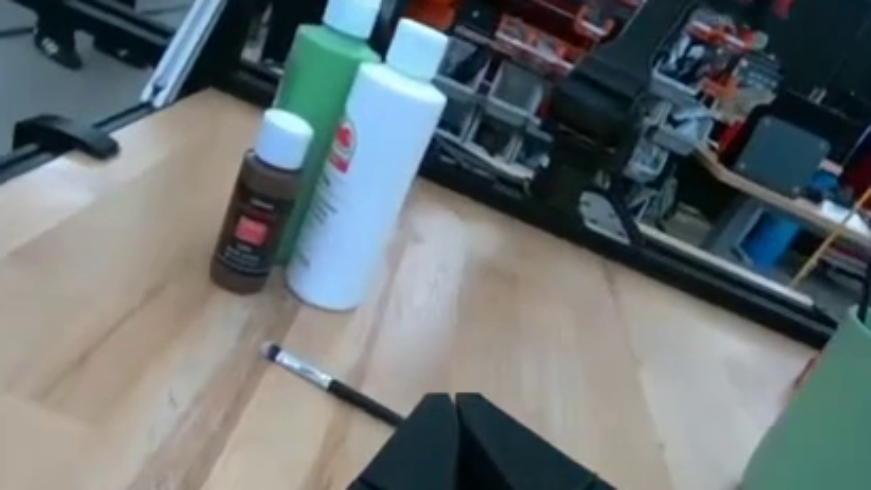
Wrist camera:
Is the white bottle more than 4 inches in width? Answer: nope
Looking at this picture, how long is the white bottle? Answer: Around 6.4 inches long.
